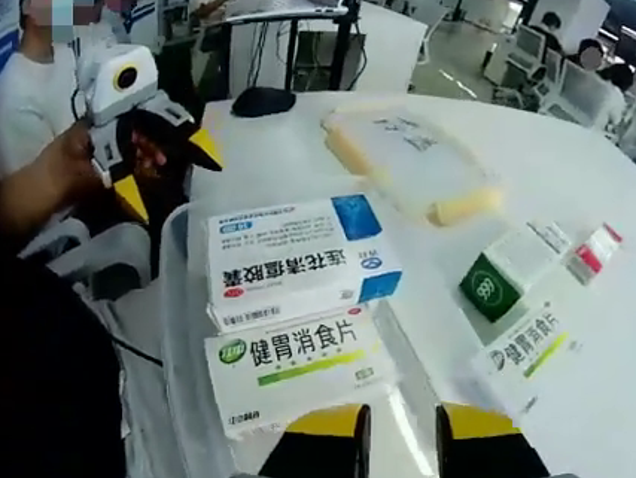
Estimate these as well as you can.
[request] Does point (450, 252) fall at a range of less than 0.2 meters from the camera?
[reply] no
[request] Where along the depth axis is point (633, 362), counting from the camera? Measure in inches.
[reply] About 7.5 inches from the camera.
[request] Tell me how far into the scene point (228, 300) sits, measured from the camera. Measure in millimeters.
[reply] Its depth is about 178 millimeters.
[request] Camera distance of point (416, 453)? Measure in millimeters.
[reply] Somewhere near 167 millimeters.
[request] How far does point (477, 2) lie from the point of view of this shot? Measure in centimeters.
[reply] Roughly 346.0 centimeters from the viewpoint.
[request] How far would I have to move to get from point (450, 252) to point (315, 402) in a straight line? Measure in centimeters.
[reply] It comes to 19.9 centimeters.
